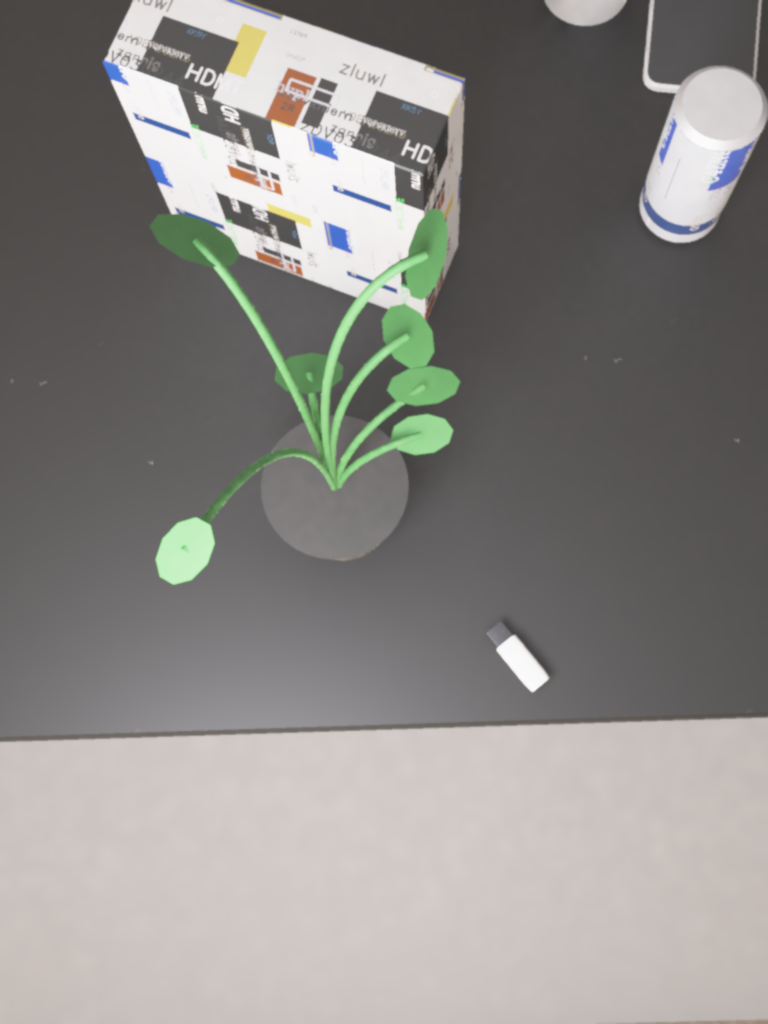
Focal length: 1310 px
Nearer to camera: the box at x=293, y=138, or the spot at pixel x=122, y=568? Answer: The box at x=293, y=138.
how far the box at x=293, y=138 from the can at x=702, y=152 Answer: Just about 239 millimetres.
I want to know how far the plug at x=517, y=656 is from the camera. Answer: The depth is 801 millimetres.
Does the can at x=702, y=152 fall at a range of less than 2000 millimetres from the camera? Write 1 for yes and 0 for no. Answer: 1
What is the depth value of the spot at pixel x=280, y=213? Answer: I'd estimate 776 millimetres.
